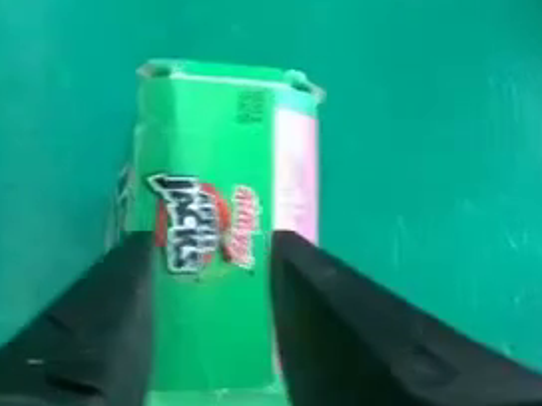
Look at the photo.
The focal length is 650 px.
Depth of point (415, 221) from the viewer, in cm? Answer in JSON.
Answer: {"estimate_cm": 28.0}
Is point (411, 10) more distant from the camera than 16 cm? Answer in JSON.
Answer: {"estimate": true}
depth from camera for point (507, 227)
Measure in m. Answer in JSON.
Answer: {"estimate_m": 0.290}
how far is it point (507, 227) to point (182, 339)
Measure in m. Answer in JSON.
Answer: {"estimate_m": 0.201}
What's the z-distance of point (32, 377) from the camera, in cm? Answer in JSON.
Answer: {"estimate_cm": 6.0}
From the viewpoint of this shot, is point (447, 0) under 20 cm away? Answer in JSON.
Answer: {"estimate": false}
